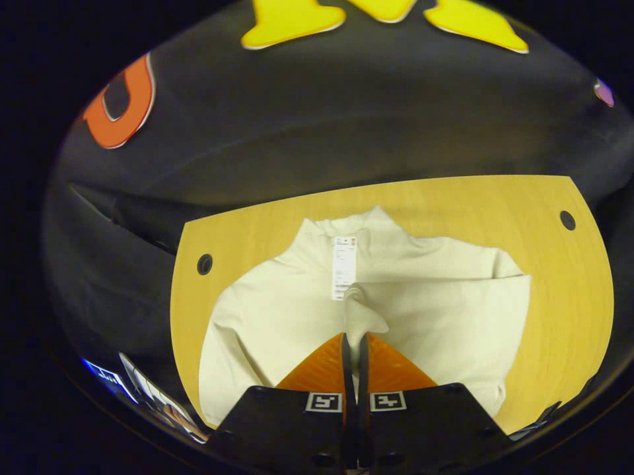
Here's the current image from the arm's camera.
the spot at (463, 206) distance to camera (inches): 13.1
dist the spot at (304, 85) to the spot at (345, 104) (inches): 2.8
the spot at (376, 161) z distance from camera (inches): 14.5
